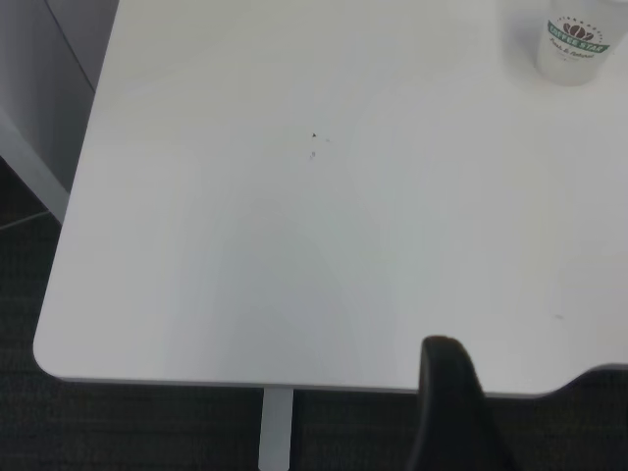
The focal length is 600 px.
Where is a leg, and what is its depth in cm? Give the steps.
Pixel: (276, 434)
Endpoints: (261, 428), (290, 430)
Span in pixels = sqrt((290 - 261)^2 + (430 - 428)^2) = 29 px
Real span: about 6.6 cm
Depth = focal length * real span / span in pixels = 600 * 6.6 / 29 = 136.6 cm
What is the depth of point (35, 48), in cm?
66.3
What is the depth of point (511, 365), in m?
0.461
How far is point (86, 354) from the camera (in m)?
0.472
